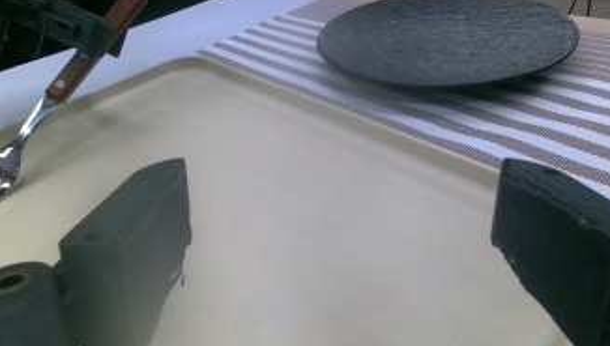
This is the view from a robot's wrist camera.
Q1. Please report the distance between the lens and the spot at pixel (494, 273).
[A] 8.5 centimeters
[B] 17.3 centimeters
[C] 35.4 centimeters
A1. B

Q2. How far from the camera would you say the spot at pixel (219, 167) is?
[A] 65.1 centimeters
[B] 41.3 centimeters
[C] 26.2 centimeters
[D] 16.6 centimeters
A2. C

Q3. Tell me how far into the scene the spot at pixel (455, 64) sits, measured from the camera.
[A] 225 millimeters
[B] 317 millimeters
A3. B

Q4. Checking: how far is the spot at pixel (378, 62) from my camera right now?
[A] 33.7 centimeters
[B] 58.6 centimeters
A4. A

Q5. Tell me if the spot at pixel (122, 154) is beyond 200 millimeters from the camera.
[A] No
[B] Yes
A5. B

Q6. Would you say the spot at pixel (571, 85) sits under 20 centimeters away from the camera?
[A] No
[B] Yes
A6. A

